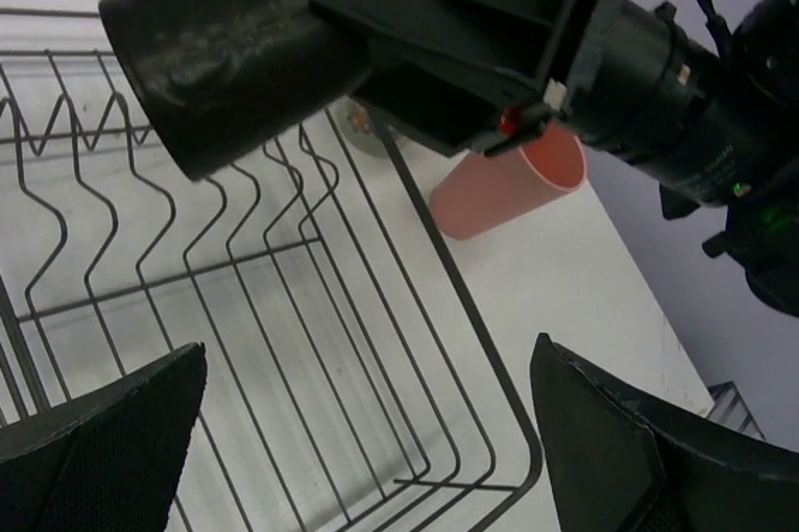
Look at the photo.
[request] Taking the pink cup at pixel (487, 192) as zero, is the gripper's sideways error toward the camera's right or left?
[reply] left
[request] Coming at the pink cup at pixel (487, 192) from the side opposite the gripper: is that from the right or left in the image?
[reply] right
